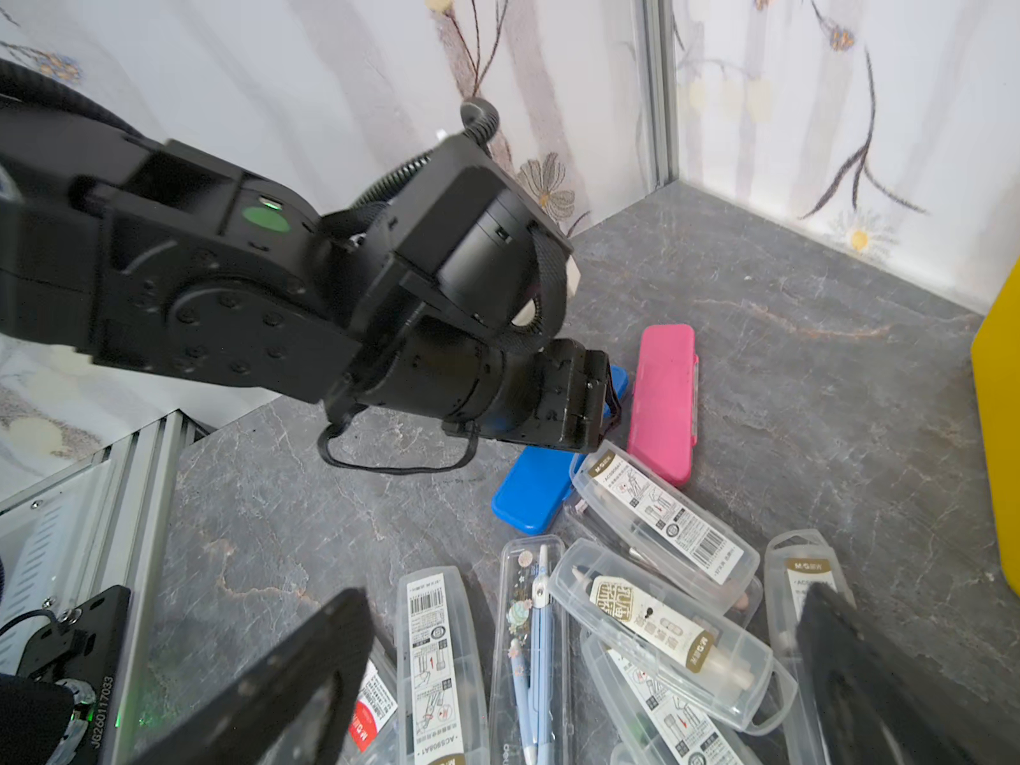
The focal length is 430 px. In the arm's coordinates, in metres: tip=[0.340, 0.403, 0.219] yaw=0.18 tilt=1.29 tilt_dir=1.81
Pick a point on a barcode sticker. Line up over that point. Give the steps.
Barcode sticker: at (684, 530)
Where the gripper would land: (648, 751)
Offset right in the picture ≈ 0.034 m
Offset up in the picture ≈ 0.098 m
Picture right, in the arm's axes = (cos(yaw), sin(yaw)) = (cos(0.18), sin(0.18)) = (0.984, 0.179)
Picture up, in the arm's axes = (-sin(yaw), cos(yaw)) = (-0.179, 0.984)
Move = offset right × picture right + offset up × picture up = 0.034 × (0.984, 0.179) + 0.098 × (-0.179, 0.984) = (0.016, 0.103) m
Target = tip + move = (0.340, 0.403) + (0.016, 0.103) = (0.356, 0.506) m
Length of the move = √(0.016² + 0.103²) = 0.104 m
Lined up before moving (within 0.02 m)? 0.104 ≥ 0.02, so no
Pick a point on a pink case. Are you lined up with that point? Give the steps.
Pink case: at (663, 439)
Where the gripper would land: (648, 751)
Offset right in the picture ≈ 0.032 m
Offset up in the picture ≈ 0.182 m
Picture right, in the arm's axes = (cos(yaw), sin(yaw)) = (cos(0.18), sin(0.18)) = (0.984, 0.179)
Picture up, in the arm's axes = (-sin(yaw), cos(yaw)) = (-0.179, 0.984)
Move = offset right × picture right + offset up × picture up = 0.032 × (0.984, 0.179) + 0.182 × (-0.179, 0.984) = (-0.001, 0.185) m
Target = tip + move = (0.340, 0.403) + (-0.001, 0.185) = (0.339, 0.588) m
Length of the move = √((-0.001)² + 0.185²) = 0.185 m
Lined up (within 0.02 m)? 0.185 ≥ 0.02, so no
